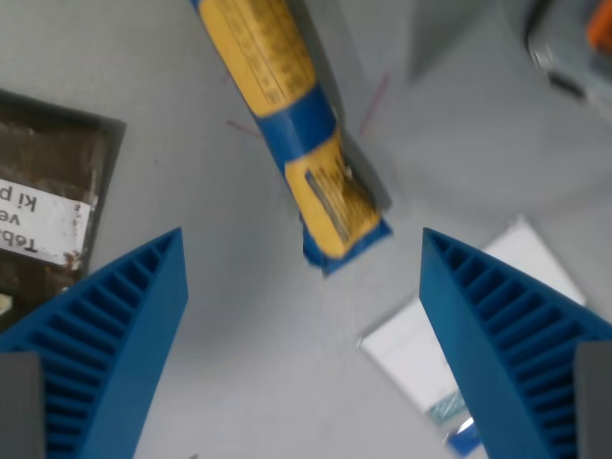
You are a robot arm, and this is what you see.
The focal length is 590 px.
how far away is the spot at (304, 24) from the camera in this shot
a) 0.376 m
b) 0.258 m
b) 0.258 m
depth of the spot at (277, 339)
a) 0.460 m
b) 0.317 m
b) 0.317 m
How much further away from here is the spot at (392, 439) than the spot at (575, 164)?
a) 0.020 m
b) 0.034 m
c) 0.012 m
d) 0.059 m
d) 0.059 m
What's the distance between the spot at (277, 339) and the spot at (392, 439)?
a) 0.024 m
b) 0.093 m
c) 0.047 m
b) 0.093 m
